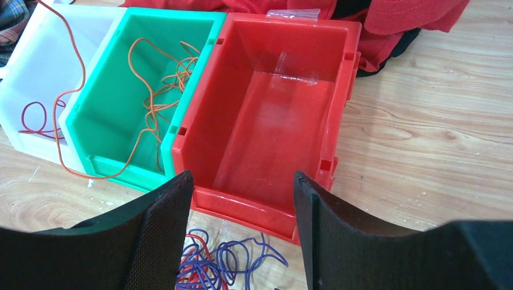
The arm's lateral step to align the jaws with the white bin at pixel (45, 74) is 251 mm left.
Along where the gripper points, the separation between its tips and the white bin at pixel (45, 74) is 187 mm.
